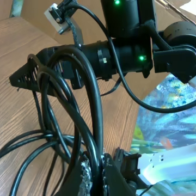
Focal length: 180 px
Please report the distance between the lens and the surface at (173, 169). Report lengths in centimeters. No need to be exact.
roughly 39 cm

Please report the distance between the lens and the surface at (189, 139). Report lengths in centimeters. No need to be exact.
roughly 108 cm

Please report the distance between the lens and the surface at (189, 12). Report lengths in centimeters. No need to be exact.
roughly 70 cm

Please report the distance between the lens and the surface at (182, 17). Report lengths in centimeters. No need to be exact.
roughly 72 cm

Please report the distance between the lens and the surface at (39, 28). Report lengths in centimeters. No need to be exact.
roughly 95 cm

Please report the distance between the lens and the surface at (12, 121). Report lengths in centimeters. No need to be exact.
roughly 55 cm

